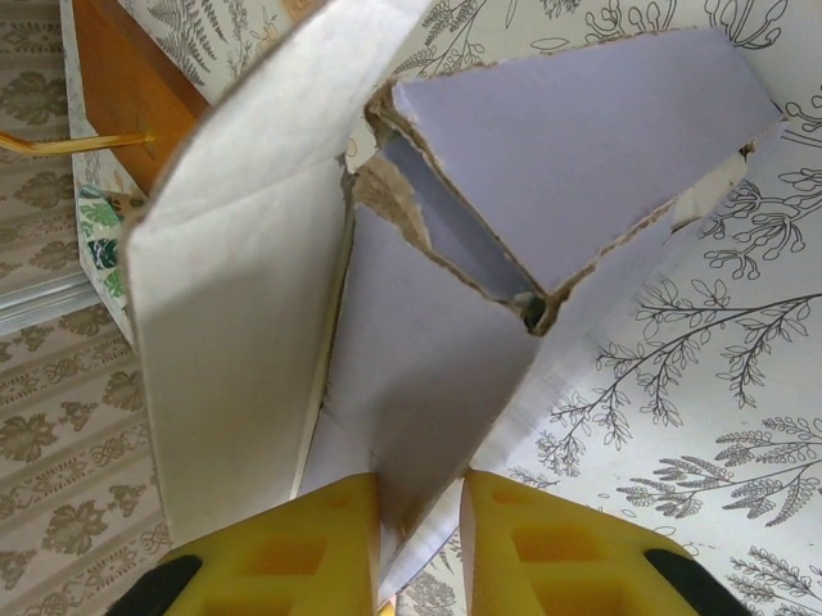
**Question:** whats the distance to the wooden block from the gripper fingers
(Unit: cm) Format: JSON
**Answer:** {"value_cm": 37.9}

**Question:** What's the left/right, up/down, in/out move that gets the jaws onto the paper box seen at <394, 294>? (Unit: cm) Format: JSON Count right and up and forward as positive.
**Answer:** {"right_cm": -0.4, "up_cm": 4.3, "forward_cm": -0.3}

